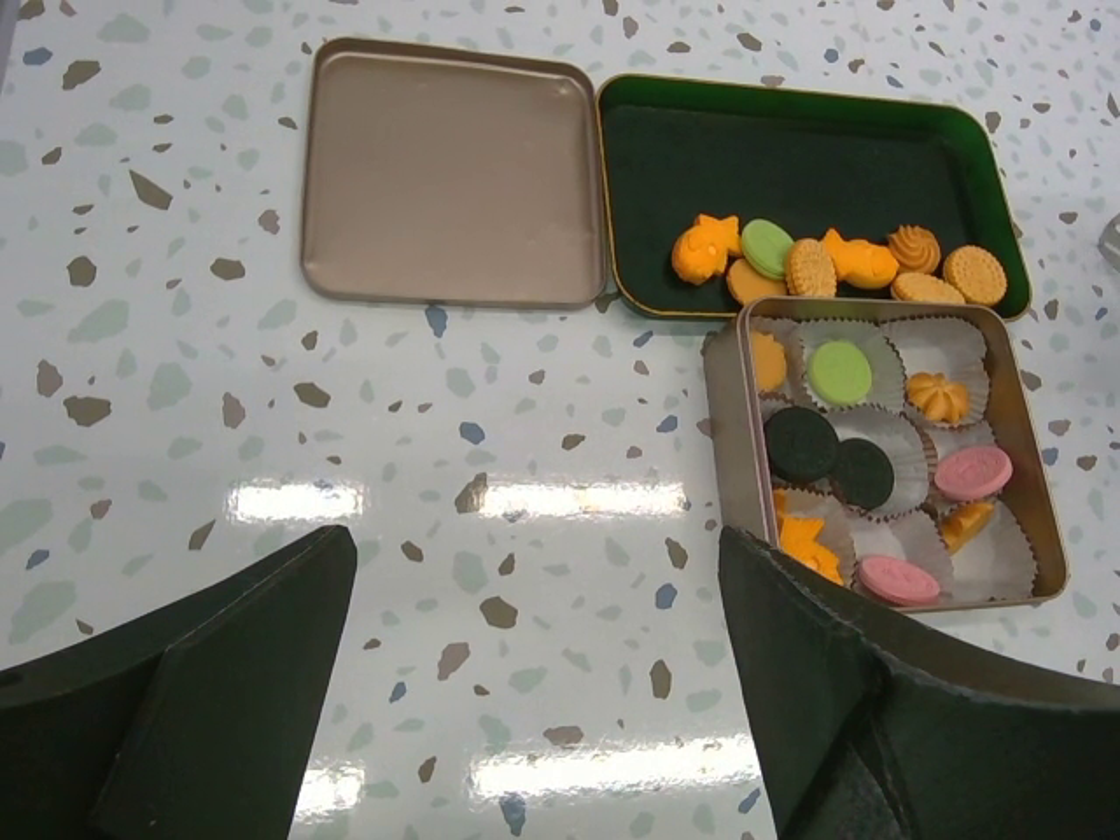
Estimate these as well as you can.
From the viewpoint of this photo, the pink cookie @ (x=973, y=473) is 424 millimetres away.
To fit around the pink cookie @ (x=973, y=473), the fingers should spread 45 millimetres.
